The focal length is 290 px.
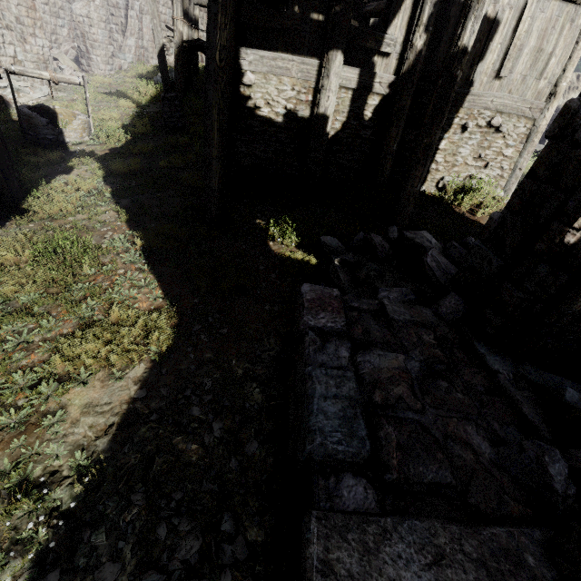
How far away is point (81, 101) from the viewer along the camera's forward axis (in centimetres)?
1356

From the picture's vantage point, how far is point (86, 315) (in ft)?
14.3

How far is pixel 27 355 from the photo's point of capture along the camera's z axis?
3.83 meters

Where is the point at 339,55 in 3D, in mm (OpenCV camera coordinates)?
(1136, -5491, 6797)

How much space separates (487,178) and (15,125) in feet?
57.6

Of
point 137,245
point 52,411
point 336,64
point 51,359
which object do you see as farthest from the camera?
point 336,64

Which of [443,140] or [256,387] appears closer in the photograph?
[256,387]

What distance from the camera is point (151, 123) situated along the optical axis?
485 inches

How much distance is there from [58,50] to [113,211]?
2291 cm

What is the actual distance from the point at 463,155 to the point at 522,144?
6.49 feet

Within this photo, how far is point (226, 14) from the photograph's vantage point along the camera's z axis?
473cm

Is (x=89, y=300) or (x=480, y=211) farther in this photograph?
(x=480, y=211)

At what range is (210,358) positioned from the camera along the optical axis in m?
4.08

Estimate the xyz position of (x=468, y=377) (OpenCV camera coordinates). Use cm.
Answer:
(200, 97, 326)

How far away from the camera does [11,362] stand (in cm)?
374

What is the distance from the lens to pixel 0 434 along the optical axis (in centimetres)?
309

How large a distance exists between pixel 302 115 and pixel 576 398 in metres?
7.85

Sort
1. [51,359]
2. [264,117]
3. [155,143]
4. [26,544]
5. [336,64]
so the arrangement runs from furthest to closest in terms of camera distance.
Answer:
[155,143] > [264,117] > [336,64] > [51,359] > [26,544]

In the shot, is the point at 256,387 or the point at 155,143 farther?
the point at 155,143

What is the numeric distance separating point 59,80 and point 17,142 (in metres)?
2.76

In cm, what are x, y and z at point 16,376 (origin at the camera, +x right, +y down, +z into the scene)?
(-333, 104, 354)

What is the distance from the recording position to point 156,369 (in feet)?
12.6

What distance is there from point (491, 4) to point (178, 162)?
29.9ft
